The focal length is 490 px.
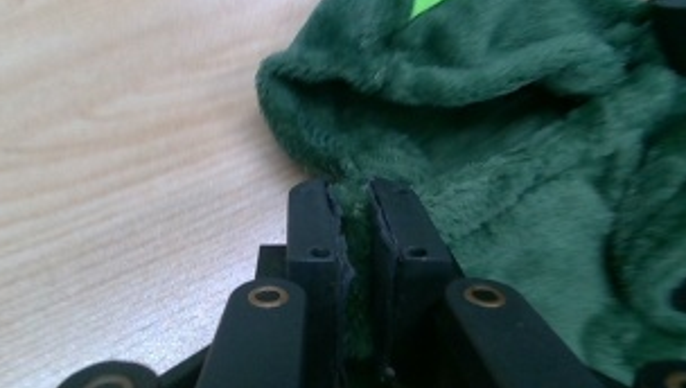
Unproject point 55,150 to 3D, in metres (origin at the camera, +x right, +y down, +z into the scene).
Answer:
(-0.079, -0.012, 0.127)

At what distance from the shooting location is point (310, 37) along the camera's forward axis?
129mm

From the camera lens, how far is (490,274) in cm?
10.2

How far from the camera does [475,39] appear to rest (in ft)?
0.429

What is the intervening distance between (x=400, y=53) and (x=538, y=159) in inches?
1.64

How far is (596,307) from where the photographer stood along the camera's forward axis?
102mm

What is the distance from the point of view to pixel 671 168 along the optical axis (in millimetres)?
109

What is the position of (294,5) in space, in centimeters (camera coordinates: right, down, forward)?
(-1.7, -6.4, 16.4)

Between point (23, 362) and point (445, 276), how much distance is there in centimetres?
9.7

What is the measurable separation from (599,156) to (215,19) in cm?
11.7

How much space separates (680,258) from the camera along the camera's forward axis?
0.100 m

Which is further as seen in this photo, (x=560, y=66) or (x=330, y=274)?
(x=560, y=66)

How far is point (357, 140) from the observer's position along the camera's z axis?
120mm

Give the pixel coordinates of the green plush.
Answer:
(520,91)

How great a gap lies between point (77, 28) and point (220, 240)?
0.082 meters

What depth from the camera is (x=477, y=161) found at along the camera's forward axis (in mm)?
125

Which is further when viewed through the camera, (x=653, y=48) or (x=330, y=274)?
(x=653, y=48)
